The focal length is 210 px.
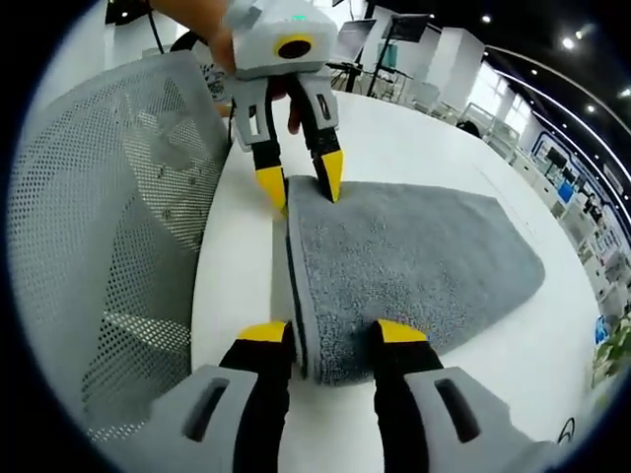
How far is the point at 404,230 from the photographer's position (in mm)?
184

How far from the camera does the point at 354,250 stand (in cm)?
15.7

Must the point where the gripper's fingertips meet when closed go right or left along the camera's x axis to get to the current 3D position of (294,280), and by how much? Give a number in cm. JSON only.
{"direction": "left", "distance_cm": 3.1}

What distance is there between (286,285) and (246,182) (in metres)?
0.12

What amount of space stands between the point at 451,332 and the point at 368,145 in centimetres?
31.1

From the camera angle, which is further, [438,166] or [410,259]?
[438,166]

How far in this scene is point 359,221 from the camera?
0.595 ft

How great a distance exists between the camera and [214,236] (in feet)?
0.52

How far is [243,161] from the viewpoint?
0.23m

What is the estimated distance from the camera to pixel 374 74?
4.965ft

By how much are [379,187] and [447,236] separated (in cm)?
9.2

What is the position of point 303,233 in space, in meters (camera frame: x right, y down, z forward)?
(-0.016, 0.001, 0.159)

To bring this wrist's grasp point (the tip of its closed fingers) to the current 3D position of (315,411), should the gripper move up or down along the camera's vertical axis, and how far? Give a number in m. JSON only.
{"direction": "down", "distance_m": 0.052}

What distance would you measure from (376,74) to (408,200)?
1.98 m

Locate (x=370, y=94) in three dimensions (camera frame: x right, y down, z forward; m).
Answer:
(0.438, -1.329, 1.663)

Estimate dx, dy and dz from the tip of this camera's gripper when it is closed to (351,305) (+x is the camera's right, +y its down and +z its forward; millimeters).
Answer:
(5, -9, -3)

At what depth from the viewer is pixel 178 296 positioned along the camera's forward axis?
117 mm

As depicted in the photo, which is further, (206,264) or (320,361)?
(206,264)

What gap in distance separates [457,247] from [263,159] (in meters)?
0.20

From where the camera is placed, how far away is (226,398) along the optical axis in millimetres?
43

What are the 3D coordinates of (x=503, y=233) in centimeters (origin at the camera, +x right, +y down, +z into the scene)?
(26.5, 0.2, 22.6)

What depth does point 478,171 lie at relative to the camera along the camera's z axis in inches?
16.66

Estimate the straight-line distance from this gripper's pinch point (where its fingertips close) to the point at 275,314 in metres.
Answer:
0.04

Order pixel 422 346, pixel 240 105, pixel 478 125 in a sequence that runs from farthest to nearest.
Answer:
pixel 478 125 → pixel 240 105 → pixel 422 346

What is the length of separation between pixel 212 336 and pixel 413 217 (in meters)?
0.20

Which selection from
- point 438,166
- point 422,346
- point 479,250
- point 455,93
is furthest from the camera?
point 455,93
